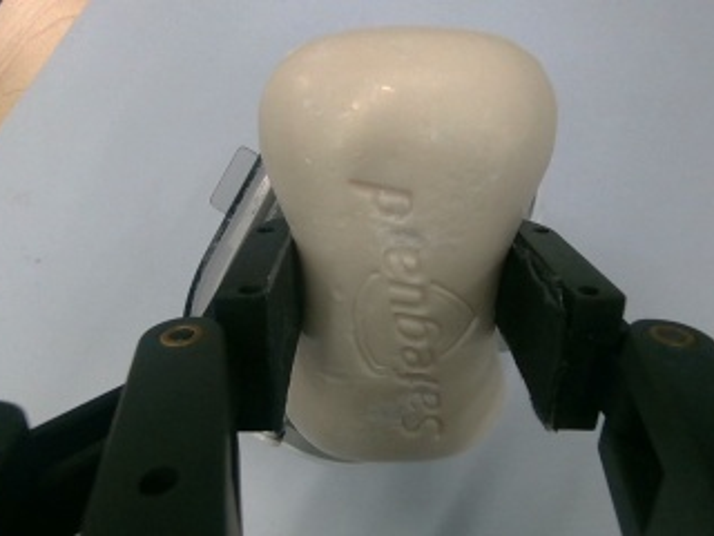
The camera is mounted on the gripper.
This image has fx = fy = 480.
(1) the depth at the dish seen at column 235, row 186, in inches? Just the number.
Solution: 8.3
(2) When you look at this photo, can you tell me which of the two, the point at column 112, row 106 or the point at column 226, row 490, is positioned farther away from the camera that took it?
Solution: point at column 112, row 106
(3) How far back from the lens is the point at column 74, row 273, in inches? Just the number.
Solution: 8.3
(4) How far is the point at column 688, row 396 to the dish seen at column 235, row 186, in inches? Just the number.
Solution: 7.3
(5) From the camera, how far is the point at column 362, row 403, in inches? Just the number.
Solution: 3.9
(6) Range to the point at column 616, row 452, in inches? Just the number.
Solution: 2.8
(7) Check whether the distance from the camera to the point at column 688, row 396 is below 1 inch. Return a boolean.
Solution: False
